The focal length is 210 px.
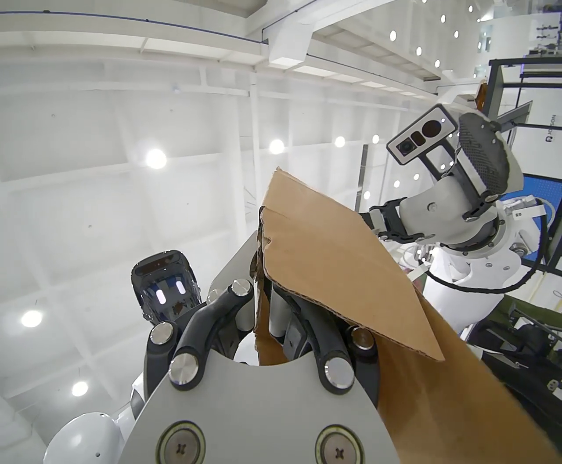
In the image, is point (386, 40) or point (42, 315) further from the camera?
point (386, 40)

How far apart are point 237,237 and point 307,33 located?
9.871 feet

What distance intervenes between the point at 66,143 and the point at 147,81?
3.803 ft

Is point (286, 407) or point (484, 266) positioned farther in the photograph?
point (484, 266)

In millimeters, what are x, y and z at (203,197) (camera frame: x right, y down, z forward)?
(-987, -383, 3222)

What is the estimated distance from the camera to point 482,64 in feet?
11.53

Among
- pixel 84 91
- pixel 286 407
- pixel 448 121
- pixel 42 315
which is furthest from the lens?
pixel 42 315

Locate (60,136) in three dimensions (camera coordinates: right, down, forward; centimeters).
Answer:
(-233.4, -97.7, 229.5)

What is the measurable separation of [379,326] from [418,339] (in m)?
0.01

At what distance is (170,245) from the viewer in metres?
3.22

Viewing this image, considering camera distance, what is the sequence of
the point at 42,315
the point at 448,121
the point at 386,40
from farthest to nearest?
1. the point at 386,40
2. the point at 42,315
3. the point at 448,121

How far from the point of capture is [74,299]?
2889 mm

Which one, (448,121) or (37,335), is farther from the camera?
(37,335)

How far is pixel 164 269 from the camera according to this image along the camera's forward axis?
21.33 inches

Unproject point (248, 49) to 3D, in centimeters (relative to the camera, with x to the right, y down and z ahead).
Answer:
(-23.6, -209.1, 248.4)

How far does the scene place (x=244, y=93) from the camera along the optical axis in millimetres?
3004

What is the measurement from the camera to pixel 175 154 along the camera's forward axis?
2.86 meters

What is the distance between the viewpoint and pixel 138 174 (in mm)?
2771

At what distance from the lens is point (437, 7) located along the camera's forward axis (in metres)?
3.32

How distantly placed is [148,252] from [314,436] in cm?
357.8

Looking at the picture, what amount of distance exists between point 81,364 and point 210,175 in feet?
11.49

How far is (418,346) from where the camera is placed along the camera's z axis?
63 mm

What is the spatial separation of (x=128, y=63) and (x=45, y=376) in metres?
4.54
